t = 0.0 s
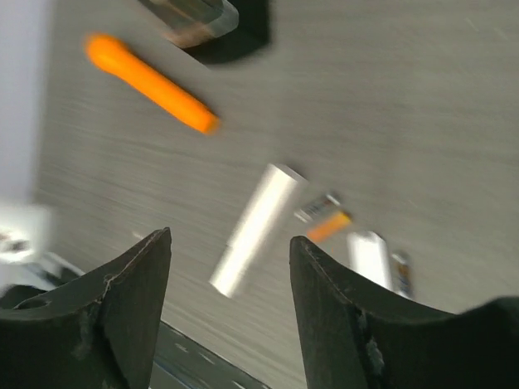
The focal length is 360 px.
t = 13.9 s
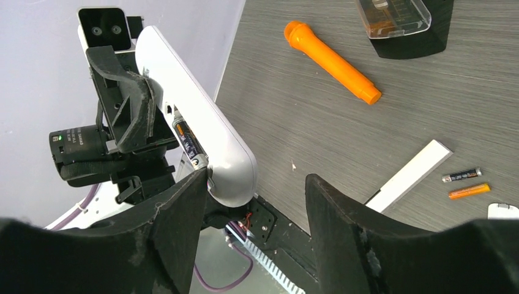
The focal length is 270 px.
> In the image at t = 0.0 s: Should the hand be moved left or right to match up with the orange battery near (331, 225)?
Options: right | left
right
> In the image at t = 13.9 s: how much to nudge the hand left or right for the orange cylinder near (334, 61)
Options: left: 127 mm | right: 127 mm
right: 127 mm
